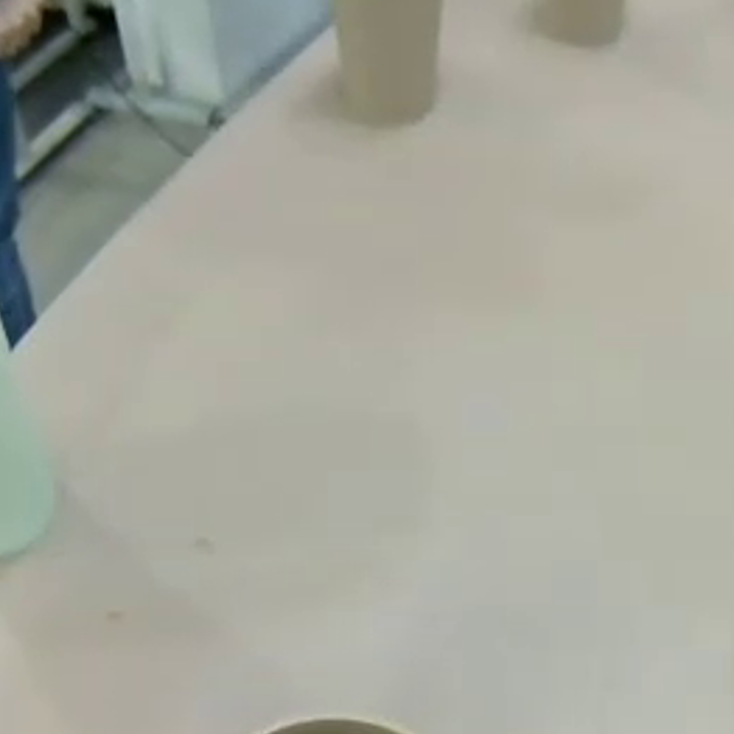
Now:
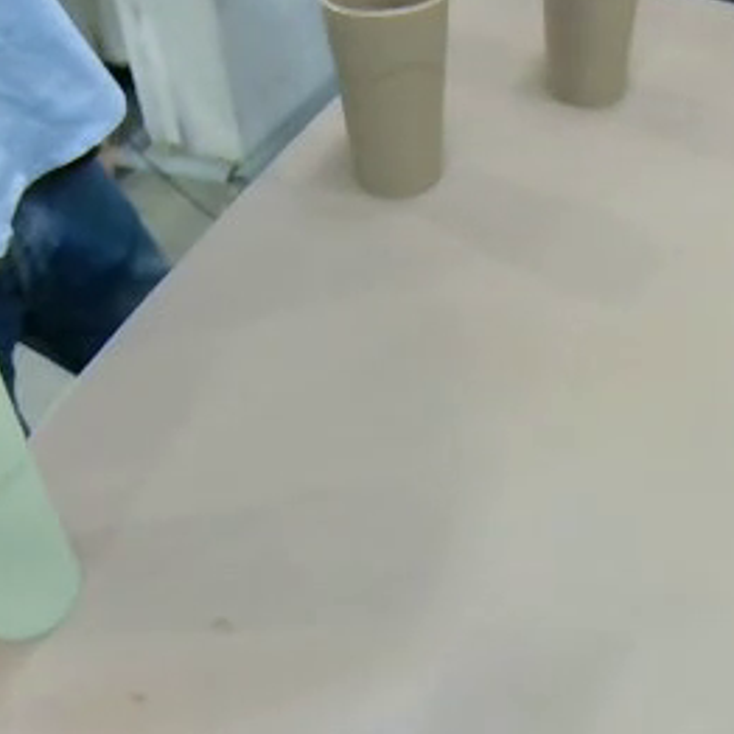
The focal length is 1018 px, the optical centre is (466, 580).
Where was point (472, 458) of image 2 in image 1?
[460, 383]
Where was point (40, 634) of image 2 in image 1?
[16, 552]
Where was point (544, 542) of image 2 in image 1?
[533, 468]
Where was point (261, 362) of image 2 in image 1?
[248, 285]
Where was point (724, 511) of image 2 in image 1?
[714, 444]
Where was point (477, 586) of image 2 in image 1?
[464, 511]
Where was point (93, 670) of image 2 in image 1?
[70, 589]
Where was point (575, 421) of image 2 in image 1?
[565, 350]
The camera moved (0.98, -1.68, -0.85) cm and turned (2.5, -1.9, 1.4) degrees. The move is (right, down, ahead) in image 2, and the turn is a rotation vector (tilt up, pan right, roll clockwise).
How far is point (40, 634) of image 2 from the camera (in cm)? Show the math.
Same point in image 1: (16, 552)
Lens distortion: too large to triangulate
Depth ≈ 51.7 cm
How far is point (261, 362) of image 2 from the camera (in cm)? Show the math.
Same point in image 1: (248, 285)
Lens distortion: too large to triangulate
Depth ≈ 62.4 cm
